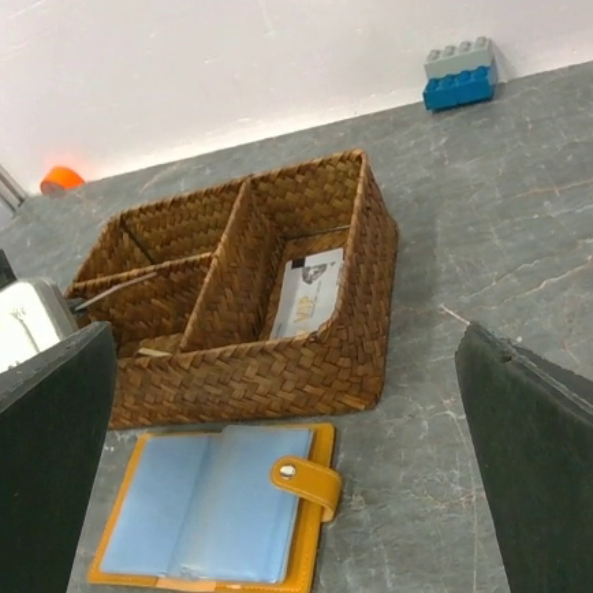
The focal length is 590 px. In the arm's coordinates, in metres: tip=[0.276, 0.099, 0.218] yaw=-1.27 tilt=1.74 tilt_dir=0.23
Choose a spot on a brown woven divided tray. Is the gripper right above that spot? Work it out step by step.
Brown woven divided tray: pixel (280, 200)
Going straight down, the gripper lands: below the picture
Offset right in the picture ≈ -0.083 m
Offset up in the picture ≈ 0.326 m
Picture right, in the arm's axes = (cos(yaw), sin(yaw)) = (cos(-1.27), sin(-1.27)) = (0.296, -0.955)
Picture up, in the arm's axes = (-sin(yaw), cos(yaw)) = (0.955, 0.296)
Move = offset right × picture right + offset up × picture up = -0.083 × (0.296, -0.955) + 0.326 × (0.955, 0.296) = (0.287, 0.176) m
New position = tip + move = (0.276, 0.099) + (0.287, 0.176) = (0.563, 0.275) m
Distance to move = √(0.287² + 0.176²) = 0.337 m
Lined up (within 0.02 m)? 0.337 ≥ 0.02, so no
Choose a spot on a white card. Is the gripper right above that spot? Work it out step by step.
White card: pixel (309, 293)
Going straight down, the gripper lands: below the picture
Offset right in the picture ≈ -0.076 m
Offset up in the picture ≈ 0.247 m
Picture right, in the arm's axes = (cos(yaw), sin(yaw)) = (cos(-1.27), sin(-1.27)) = (0.296, -0.955)
Picture up, in the arm's axes = (-sin(yaw), cos(yaw)) = (0.955, 0.296)
Move = offset right × picture right + offset up × picture up = -0.076 × (0.296, -0.955) + 0.247 × (0.955, 0.296) = (0.213, 0.146) m
New position = tip + move = (0.276, 0.099) + (0.213, 0.146) = (0.489, 0.245) m
Distance to move = √(0.213² + 0.146²) = 0.258 m
Lined up (within 0.02 m)? 0.258 ≥ 0.02, so no
